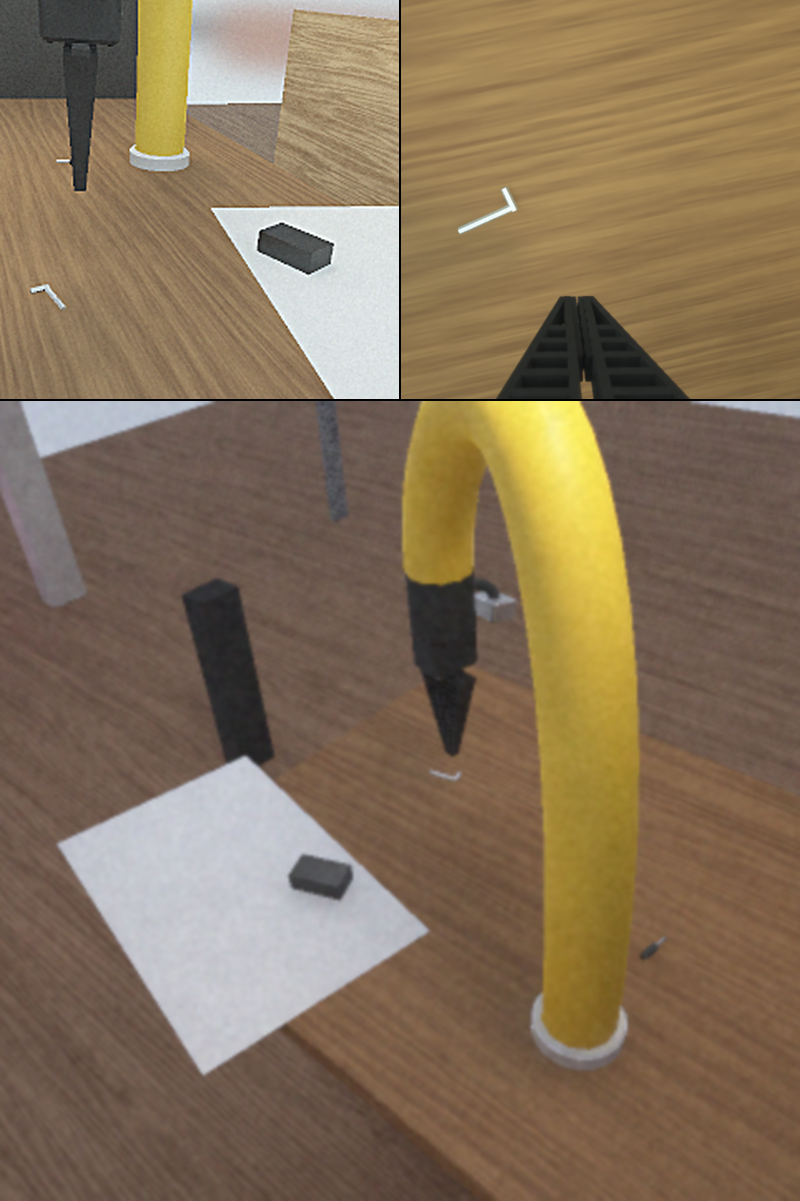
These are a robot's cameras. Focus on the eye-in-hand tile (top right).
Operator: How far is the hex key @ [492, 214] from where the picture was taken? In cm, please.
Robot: 22.4 centimetres.
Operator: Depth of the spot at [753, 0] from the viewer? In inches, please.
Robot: 9.0 inches.
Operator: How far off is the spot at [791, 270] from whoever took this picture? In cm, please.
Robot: 27.2 centimetres.
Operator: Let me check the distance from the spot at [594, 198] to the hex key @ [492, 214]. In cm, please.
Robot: 6.5 centimetres.
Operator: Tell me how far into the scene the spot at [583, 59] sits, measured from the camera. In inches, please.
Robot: 8.6 inches.
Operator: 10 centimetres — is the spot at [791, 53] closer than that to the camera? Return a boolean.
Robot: False
